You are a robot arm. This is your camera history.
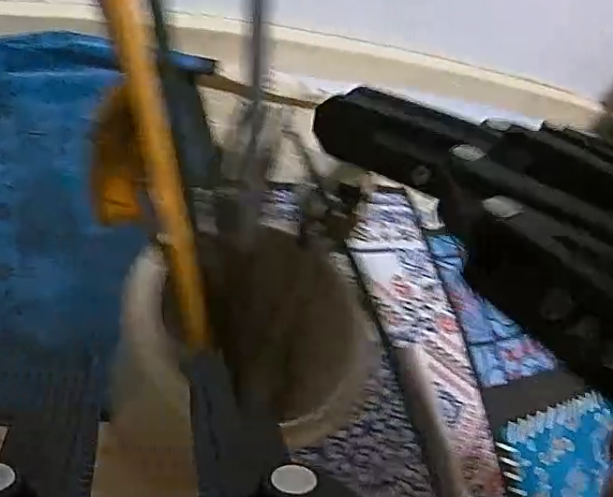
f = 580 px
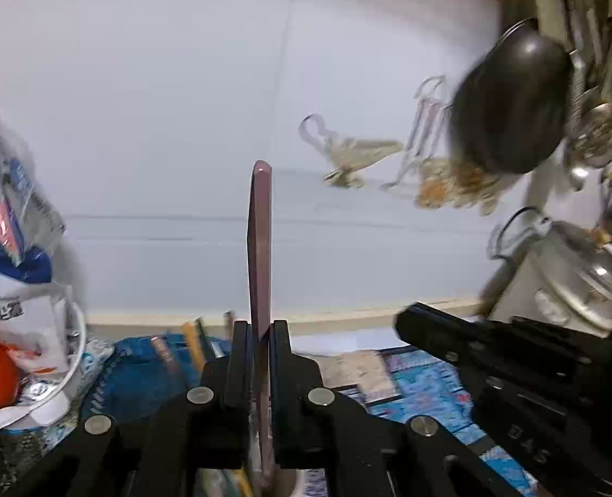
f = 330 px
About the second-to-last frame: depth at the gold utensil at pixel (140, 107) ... 15.9 centimeters
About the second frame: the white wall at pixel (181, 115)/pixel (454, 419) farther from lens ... pixel (454, 419)
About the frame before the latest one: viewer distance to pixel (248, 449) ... 9.1 centimeters
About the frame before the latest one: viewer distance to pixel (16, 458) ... 7.8 centimeters
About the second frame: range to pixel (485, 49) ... 32.9 centimeters
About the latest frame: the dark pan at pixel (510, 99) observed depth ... 30.7 centimeters
